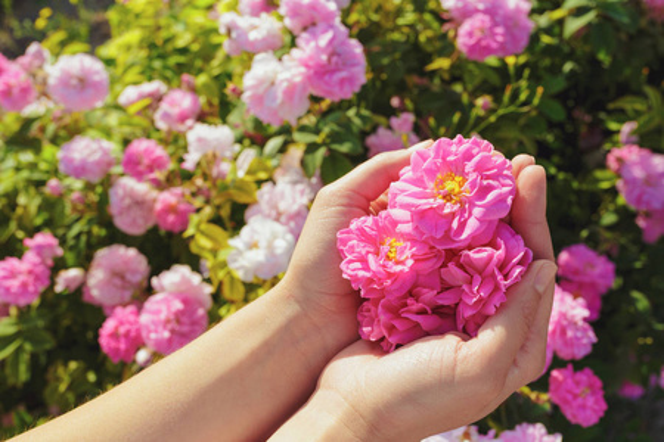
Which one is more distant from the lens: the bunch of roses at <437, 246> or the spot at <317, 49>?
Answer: spot at <317, 49>
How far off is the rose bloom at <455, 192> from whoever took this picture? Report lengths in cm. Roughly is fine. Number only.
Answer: 54
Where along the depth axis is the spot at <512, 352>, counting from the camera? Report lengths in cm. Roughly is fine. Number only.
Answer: 51
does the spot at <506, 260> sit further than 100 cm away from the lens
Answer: no
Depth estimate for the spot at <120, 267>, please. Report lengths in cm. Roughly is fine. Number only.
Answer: 79
